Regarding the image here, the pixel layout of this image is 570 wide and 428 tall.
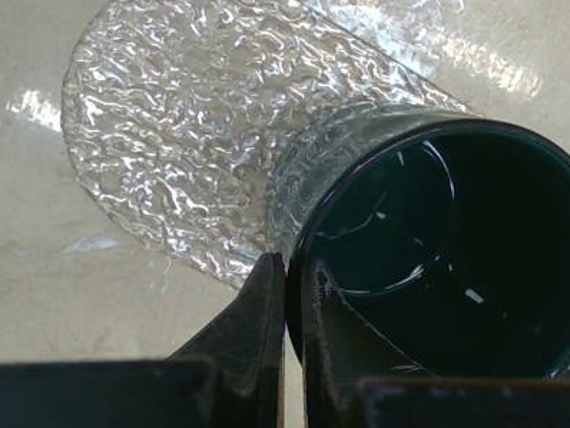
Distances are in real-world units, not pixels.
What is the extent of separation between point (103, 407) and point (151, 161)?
0.205 meters

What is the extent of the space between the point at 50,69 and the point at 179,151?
5.8 cm

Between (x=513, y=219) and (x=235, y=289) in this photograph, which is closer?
(x=513, y=219)

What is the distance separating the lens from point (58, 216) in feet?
0.780

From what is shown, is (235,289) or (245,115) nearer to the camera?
(245,115)

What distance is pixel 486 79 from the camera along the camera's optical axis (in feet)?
0.747

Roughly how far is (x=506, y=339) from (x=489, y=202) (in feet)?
0.138

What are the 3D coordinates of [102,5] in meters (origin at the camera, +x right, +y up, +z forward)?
(-0.069, 0.080, 0.213)

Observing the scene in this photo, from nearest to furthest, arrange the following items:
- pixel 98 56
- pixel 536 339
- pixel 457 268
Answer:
pixel 536 339
pixel 457 268
pixel 98 56

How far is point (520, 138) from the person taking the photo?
0.434 feet

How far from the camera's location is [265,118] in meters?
0.227

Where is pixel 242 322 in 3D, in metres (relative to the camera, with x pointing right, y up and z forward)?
(-0.007, -0.019, 0.097)

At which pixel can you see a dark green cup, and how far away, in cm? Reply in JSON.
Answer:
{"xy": [461, 236], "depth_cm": 19.0}

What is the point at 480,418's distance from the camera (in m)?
0.032

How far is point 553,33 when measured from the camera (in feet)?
0.732

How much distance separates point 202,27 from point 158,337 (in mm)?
136

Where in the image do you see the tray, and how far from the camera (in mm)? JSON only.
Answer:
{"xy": [162, 92], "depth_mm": 223}

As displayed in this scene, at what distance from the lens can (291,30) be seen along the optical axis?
0.218 meters

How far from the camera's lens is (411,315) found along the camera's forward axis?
187mm
